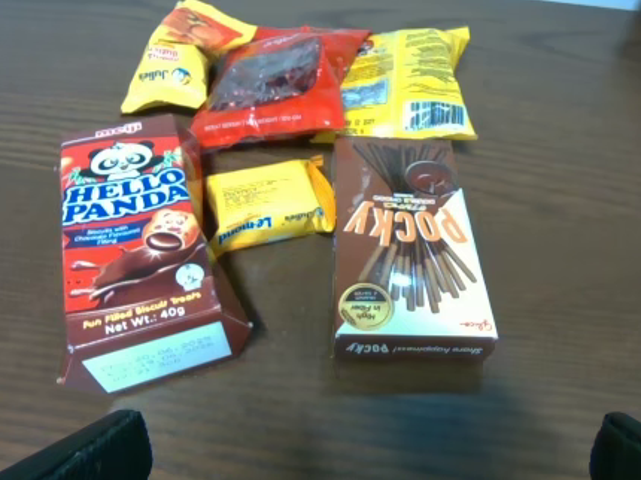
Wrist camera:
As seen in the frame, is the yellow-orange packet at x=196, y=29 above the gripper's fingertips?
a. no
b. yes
b.
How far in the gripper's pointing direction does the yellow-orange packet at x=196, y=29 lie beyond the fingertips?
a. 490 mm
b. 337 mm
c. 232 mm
b.
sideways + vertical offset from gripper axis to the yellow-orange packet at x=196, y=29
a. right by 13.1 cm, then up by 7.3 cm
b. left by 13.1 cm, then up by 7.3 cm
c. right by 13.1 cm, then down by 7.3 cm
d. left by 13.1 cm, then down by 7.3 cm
b.
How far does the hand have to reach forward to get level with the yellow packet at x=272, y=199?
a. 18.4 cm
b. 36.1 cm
a.
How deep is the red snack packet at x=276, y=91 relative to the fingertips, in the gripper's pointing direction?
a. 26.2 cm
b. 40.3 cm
a.
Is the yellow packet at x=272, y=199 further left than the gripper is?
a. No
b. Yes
b.
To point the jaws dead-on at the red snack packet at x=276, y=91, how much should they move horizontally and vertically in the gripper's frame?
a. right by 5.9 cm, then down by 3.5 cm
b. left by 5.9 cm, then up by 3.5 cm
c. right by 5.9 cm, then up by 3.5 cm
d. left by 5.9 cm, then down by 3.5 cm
b.
